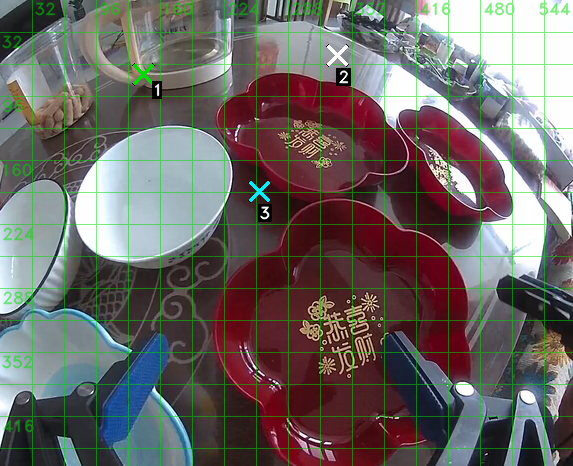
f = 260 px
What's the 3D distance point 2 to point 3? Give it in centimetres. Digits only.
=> 38.1
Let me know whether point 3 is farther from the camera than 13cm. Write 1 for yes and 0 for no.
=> 1
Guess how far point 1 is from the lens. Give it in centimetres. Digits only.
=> 27.3
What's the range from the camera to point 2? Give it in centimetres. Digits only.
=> 41.6
